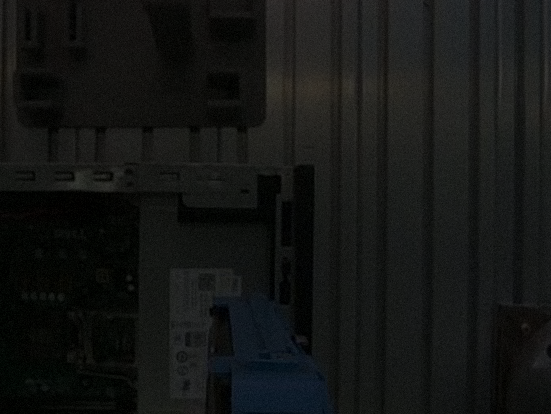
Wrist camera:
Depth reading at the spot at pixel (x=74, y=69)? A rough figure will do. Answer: 20 inches
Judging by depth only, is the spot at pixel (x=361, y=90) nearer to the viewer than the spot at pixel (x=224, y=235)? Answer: nope
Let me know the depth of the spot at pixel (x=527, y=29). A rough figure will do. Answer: 22 inches
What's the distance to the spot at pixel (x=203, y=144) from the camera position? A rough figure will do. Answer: 21 inches
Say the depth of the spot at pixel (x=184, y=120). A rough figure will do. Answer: 21 inches
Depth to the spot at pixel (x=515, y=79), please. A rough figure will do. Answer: 22 inches
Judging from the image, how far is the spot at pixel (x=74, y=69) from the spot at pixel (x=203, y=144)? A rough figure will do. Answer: 5 inches
